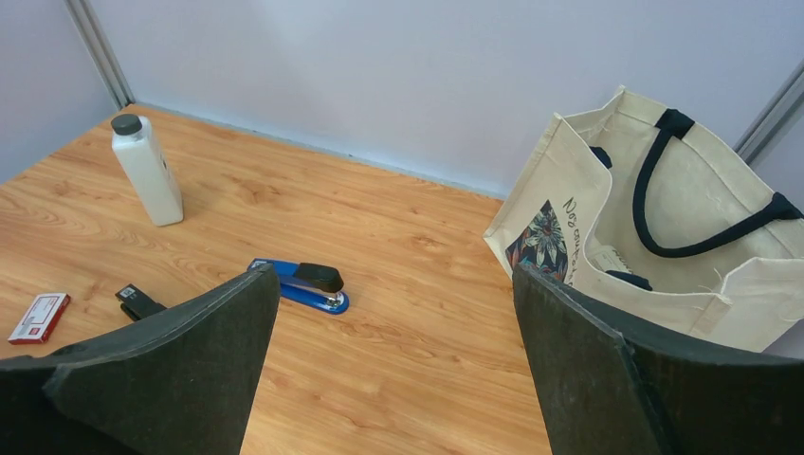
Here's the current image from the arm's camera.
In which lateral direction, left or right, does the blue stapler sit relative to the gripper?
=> left
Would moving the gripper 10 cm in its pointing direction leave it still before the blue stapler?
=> Yes
